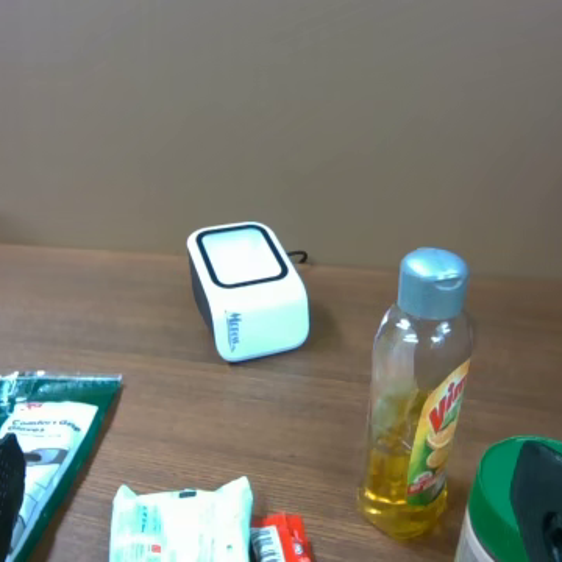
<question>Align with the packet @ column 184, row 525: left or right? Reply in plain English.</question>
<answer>To center on the packet @ column 184, row 525, the arm must translate left.</answer>
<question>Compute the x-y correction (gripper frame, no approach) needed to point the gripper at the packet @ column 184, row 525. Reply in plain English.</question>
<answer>To line the gripper up with the packet @ column 184, row 525 in its own frame, it should move 0.045 metres to the left and 0.161 metres down.</answer>
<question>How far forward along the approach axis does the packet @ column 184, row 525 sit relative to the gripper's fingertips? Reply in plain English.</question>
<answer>Ignoring sideways offset, the packet @ column 184, row 525 is ahead of the fingertips along the approach axis by 0.119 metres.</answer>
